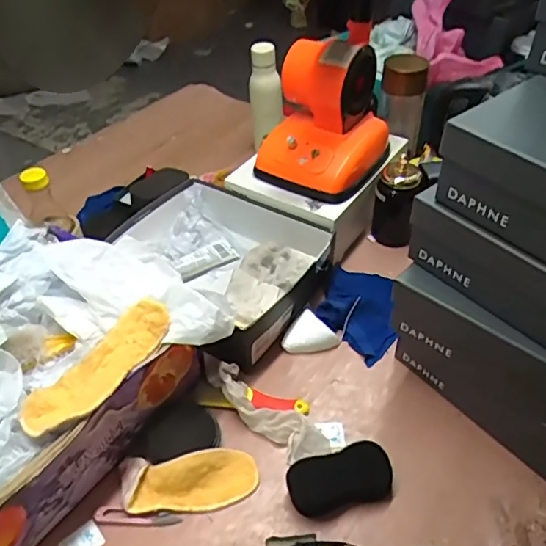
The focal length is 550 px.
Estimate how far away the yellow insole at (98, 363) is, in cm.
64.2
